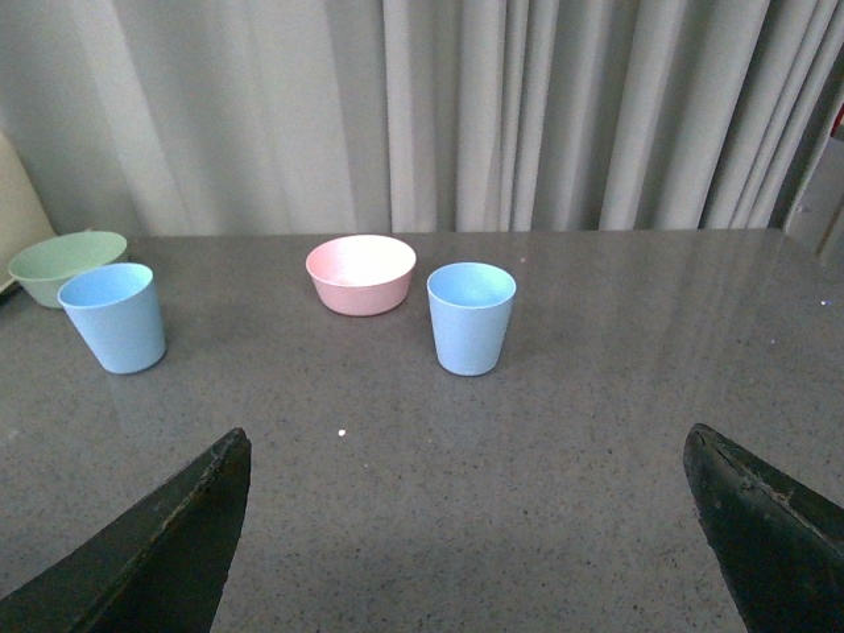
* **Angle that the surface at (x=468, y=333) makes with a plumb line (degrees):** 9
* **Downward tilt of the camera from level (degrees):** 33
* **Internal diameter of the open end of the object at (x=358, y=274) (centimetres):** 12
